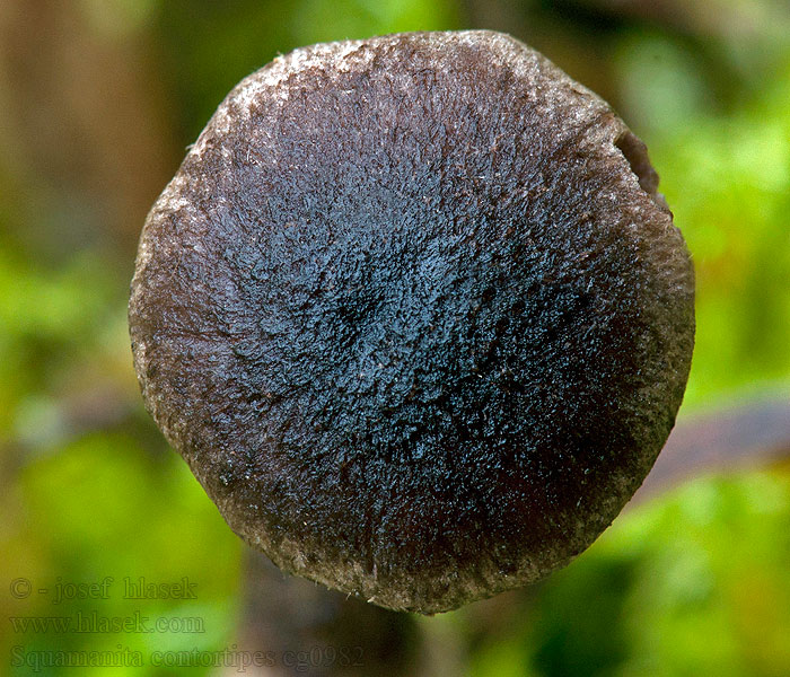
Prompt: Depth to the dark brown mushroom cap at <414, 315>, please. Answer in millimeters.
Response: 32 millimeters from the camera.

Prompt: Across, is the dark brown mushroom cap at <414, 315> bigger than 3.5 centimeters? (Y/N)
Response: N

